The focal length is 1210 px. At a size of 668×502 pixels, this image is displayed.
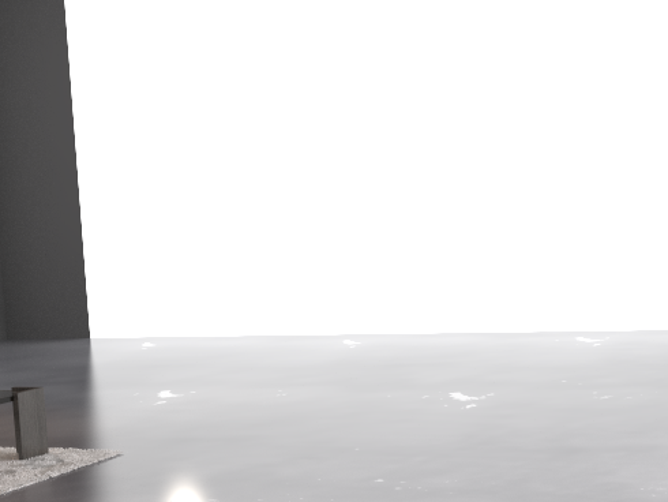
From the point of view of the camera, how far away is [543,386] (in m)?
5.83

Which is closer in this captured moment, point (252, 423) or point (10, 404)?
point (252, 423)

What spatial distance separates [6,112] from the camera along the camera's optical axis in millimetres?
10298

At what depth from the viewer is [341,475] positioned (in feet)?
13.9

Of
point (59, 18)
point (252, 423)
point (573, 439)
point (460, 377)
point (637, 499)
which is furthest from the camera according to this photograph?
point (59, 18)

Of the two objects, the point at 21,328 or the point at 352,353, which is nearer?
the point at 352,353

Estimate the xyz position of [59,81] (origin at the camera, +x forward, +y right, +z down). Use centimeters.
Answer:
(1002, -220, -137)

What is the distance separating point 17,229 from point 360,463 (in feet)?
21.6

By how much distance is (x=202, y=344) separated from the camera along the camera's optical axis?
29.3 ft

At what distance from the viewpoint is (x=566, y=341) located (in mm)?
7555

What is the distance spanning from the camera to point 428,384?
620 cm

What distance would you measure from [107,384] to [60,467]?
241cm

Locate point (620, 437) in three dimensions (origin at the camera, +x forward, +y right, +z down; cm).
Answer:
(449, 109, 71)

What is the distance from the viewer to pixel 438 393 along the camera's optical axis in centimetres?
586

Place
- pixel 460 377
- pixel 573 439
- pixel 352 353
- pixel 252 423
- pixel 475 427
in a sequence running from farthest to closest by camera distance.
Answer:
pixel 352 353
pixel 460 377
pixel 252 423
pixel 475 427
pixel 573 439

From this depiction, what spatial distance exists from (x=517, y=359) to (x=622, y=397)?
1.55m

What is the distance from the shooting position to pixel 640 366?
6.27 metres

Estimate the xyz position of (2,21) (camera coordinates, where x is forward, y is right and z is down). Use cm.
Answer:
(1026, -270, -188)

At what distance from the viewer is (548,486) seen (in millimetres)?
3820

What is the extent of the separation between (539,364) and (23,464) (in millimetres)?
2941

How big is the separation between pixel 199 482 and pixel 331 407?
4.84 ft

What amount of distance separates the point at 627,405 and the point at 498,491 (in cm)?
154
